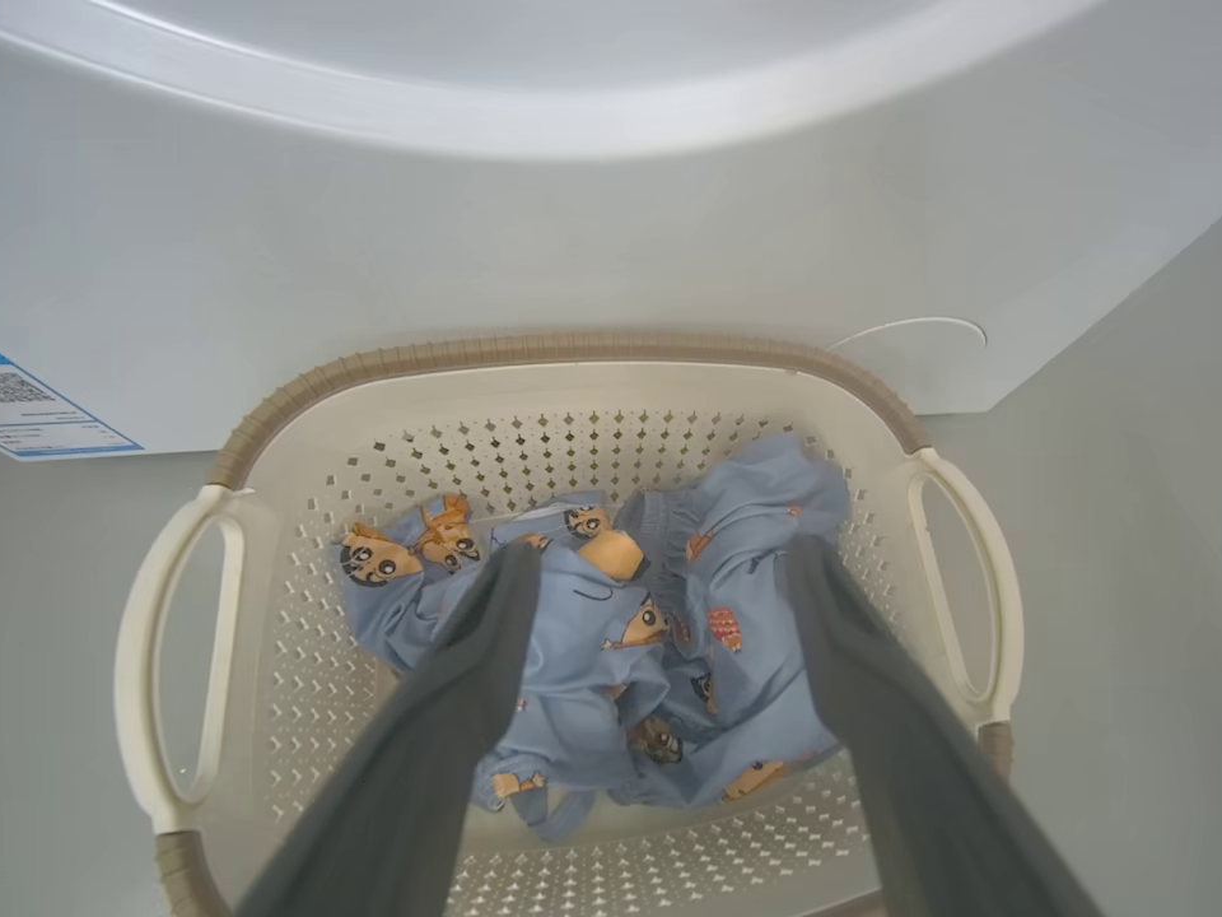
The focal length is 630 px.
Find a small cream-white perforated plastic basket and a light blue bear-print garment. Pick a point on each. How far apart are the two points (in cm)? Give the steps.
Small cream-white perforated plastic basket: at (508, 418), depth ≈ 29.6 cm
Light blue bear-print garment: at (712, 530), depth ≈ 27.0 cm
Offset in the image plane ≈ 10.7 cm
Depth offset = 29.6 − 27.0 = 2.6 cm
Total distance = √(offset in the image plane² + depth offset²) = √(10.7² + 2.6²) = 11.0 cm
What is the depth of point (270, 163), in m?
0.179
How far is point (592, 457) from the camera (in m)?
0.333
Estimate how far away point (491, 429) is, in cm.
30.2
